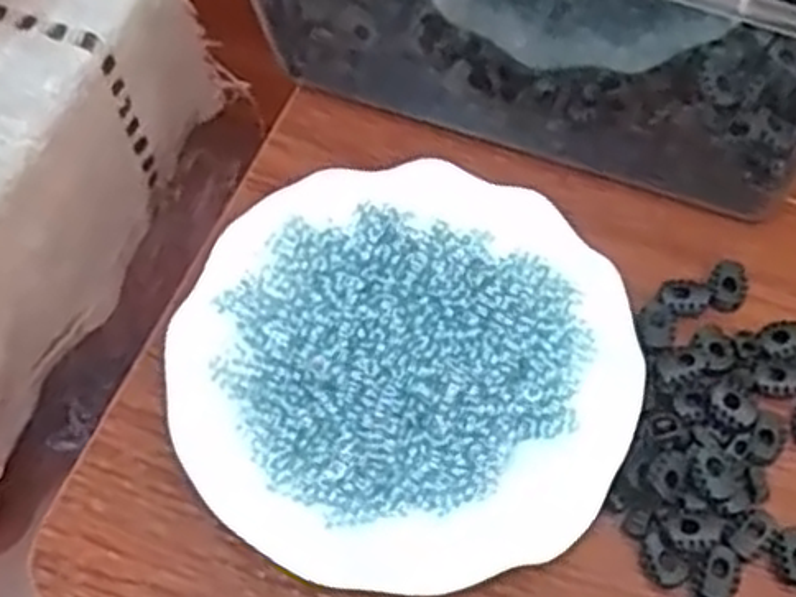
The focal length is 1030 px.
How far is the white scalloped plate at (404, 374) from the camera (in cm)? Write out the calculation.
Edge pixels: (165, 374), (646, 374)
Physical size ≈ 19.9 cm
Apparent size = 646 − 165 = 481 px
Depth = focal length × physical size ÷ apparent size = 1030 × 19.9 ÷ 481 = 42.6 cm
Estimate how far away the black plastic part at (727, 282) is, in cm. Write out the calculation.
Edge pixels: (727, 259), (727, 312)
Physical size ≈ 2.4 cm
Apparent size = 312 − 259 = 53 px
Depth = focal length × physical size ÷ apparent size = 1030 × 2.4 ÷ 53 = 46.6 cm
